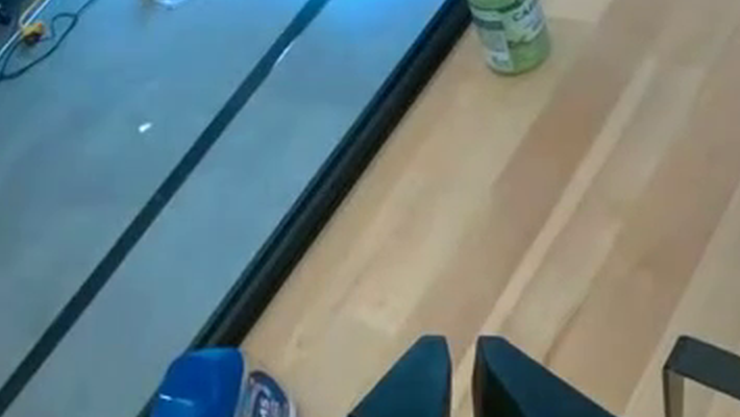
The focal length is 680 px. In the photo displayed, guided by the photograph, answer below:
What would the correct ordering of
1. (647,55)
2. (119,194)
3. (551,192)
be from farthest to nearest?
(119,194) > (647,55) > (551,192)

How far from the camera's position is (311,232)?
1.596ft

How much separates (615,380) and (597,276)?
0.07 metres

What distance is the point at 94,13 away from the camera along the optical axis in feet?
8.61

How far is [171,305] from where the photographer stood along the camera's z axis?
1.65 m

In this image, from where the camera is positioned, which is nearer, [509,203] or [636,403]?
[636,403]

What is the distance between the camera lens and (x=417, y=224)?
46.4 centimetres

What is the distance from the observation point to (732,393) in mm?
168

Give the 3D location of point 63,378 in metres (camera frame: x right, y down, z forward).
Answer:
(-0.750, 0.417, 1.653)

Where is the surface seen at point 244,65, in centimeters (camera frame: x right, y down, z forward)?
(-37.7, -42.9, 210.3)

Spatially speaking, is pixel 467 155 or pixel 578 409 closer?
pixel 578 409

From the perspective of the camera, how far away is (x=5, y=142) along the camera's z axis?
2.37 metres

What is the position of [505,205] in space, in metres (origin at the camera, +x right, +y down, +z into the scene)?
(0.090, -0.002, 0.445)

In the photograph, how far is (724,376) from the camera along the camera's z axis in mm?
171

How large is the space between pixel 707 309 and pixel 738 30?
21.3 centimetres

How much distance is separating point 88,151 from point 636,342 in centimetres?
208.3

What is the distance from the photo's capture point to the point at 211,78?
213.2 centimetres

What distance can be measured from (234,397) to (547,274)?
0.641 feet

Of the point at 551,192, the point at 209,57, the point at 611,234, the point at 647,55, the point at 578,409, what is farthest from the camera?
the point at 209,57

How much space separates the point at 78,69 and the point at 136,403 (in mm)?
1401

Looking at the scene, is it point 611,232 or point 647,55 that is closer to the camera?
point 611,232

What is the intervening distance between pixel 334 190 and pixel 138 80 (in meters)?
1.96

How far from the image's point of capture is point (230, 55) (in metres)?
2.17
